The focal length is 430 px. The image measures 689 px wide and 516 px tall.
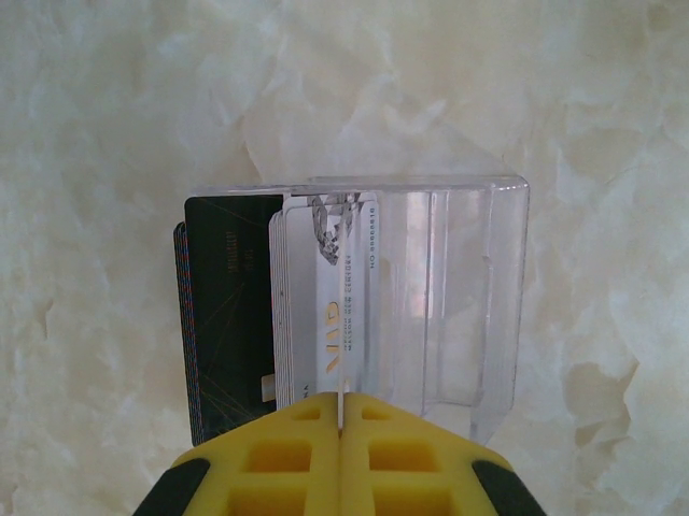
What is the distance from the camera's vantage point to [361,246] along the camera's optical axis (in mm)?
164

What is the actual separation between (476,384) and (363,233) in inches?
3.61

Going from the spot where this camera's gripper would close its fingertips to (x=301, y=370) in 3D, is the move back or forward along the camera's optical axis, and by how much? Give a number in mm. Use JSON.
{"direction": "forward", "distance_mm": 52}

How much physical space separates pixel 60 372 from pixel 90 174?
13.2 cm

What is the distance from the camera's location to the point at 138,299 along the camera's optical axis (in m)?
0.24

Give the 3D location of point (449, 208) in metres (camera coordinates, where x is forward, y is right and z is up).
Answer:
(0.183, 0.048, 0.023)

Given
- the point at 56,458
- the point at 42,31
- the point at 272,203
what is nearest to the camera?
the point at 272,203

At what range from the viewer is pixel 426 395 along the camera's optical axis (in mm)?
203

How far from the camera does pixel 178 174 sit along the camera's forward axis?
21.8 cm

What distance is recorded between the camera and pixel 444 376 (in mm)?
198

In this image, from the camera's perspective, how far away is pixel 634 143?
0.526 ft

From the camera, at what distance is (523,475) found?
198mm

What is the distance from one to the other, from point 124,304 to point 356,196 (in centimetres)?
16.4

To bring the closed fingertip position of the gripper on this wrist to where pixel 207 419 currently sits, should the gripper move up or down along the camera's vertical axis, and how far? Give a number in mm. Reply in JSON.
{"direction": "down", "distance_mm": 23}

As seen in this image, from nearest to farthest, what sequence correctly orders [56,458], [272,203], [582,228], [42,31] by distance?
[272,203] → [582,228] → [42,31] → [56,458]

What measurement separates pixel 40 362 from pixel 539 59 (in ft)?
1.07

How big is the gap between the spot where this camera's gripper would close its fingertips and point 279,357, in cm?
5.3

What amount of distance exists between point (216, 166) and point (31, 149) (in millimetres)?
121

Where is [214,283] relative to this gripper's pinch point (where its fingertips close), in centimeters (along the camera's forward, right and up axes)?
(5.2, -4.3, 2.7)

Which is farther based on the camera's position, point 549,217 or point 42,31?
point 42,31

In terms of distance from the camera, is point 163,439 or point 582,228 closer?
point 582,228

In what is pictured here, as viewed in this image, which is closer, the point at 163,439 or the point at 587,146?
the point at 587,146

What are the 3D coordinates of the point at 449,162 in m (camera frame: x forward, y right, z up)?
(0.180, 0.048, 0.042)

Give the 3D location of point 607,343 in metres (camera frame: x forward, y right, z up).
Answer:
(0.176, 0.114, -0.034)

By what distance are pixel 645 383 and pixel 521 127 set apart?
0.390 feet

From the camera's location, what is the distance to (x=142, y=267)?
23.5 centimetres

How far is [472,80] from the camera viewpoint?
0.563 feet
